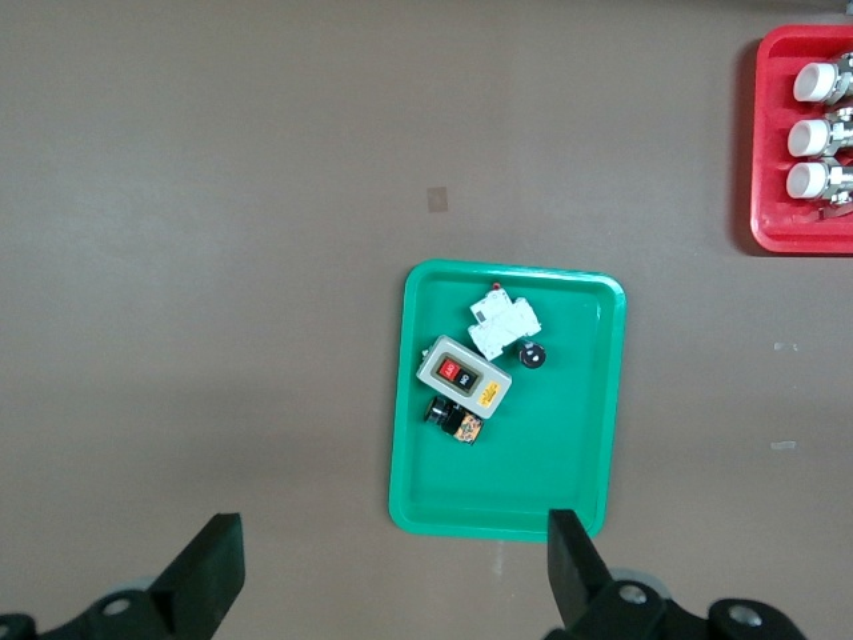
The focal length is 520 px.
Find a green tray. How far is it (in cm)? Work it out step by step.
Pixel: (537, 459)
Edges: (497, 538), (517, 267)
Size in the image = √((517 − 497)² + (538 − 267)²) = 272 px
Physical size ≈ 32.8 cm
Distance = focal length × physical size / size in the image = 520 × 32.8 / 272 = 62.7 cm
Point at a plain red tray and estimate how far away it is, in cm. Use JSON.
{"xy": [789, 226], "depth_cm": 63.2}
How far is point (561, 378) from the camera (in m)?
0.638
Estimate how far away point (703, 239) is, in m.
0.634
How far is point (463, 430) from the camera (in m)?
0.612
